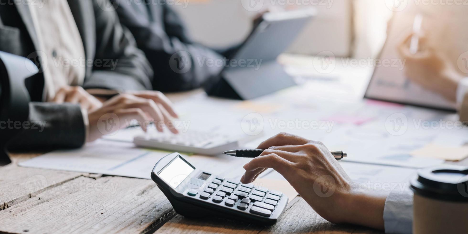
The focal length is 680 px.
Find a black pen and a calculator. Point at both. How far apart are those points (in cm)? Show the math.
Black pen: at (259, 151), depth: about 74.3 cm
Calculator: at (215, 194), depth: about 70.2 cm
Gap across the image: about 6.3 cm
Depth gap = 74.3 - 70.2 = 4.1 cm
Straight-line distance = sqrt(gap across the image^2 + depth gap^2) = sqrt(6.3^2 + 4.1^2) = 7.5 cm
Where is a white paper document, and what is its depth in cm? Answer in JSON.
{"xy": [127, 160], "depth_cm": 86.7}
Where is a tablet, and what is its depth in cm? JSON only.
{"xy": [264, 56], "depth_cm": 138.0}
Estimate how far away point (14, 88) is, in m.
0.850
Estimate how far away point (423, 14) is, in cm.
128.3
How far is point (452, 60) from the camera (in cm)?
127.7
